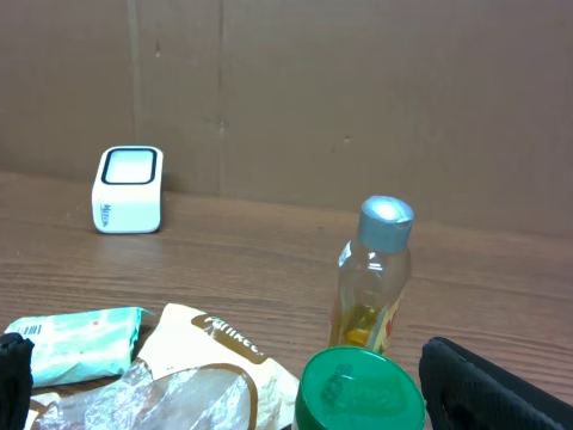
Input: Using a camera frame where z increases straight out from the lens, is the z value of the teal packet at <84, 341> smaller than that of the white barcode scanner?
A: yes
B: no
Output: A: yes
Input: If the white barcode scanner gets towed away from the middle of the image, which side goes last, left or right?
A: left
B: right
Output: B: right
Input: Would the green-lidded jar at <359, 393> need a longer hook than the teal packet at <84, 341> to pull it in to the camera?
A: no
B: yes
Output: A: no
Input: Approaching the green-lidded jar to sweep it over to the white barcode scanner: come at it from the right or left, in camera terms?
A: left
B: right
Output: B: right
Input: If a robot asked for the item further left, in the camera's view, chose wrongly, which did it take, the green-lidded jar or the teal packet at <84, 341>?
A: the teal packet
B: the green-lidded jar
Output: B: the green-lidded jar
